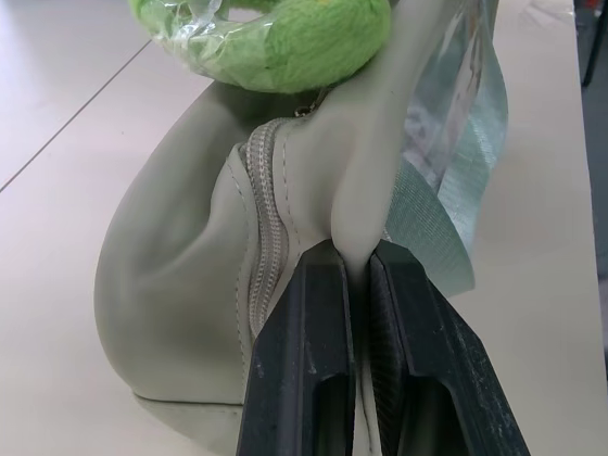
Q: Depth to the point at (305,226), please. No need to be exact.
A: 0.10 m
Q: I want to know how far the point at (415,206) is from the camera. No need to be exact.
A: 0.13 m
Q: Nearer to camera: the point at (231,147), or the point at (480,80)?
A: the point at (231,147)
